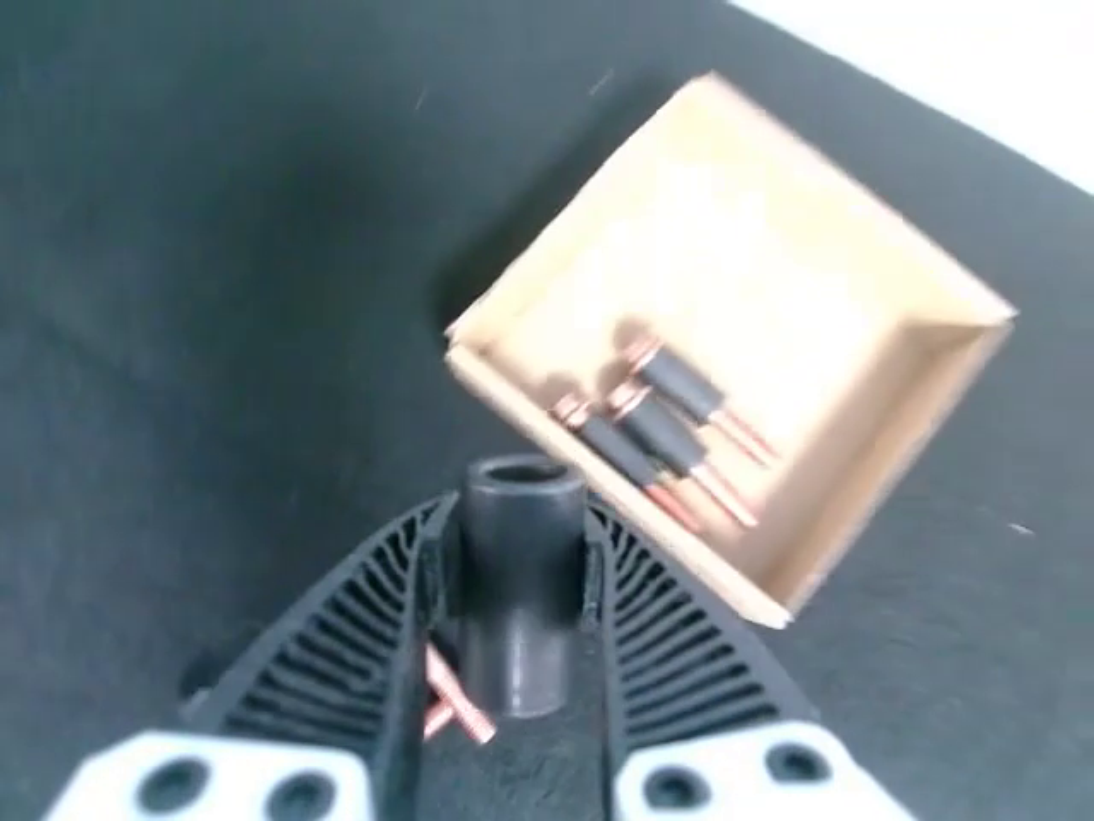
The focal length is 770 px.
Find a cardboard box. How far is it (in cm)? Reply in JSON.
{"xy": [821, 283], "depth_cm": 34.1}
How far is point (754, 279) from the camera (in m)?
0.341
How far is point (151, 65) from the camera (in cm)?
35.9
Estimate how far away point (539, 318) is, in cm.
33.3
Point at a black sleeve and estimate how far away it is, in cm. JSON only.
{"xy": [517, 599], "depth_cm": 11.9}
